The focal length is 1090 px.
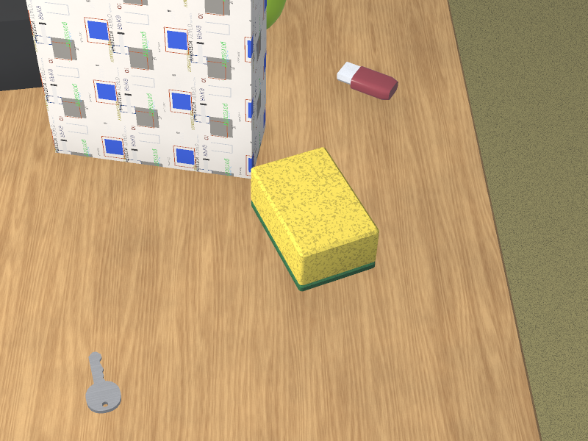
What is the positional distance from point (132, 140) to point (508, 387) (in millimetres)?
337

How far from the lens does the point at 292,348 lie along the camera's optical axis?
0.74m

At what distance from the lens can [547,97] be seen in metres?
2.28

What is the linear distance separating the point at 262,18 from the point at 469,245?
0.741ft

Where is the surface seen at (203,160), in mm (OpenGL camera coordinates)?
(-70, 46, -840)

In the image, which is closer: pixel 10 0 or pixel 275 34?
pixel 10 0

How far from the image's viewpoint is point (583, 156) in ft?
7.09

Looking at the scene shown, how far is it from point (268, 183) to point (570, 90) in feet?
5.38

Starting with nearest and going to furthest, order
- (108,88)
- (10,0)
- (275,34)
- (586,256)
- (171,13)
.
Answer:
(171,13)
(108,88)
(10,0)
(275,34)
(586,256)

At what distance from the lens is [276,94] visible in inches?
36.02

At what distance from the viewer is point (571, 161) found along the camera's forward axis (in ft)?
7.06

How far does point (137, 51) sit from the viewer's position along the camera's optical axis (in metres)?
0.77

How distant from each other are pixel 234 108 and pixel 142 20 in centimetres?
9.4

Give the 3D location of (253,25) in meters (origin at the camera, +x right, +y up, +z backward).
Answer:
(-0.028, 0.134, -0.749)

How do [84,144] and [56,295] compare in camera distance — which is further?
[84,144]

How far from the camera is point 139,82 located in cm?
79.1

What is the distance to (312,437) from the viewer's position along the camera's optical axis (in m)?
0.69
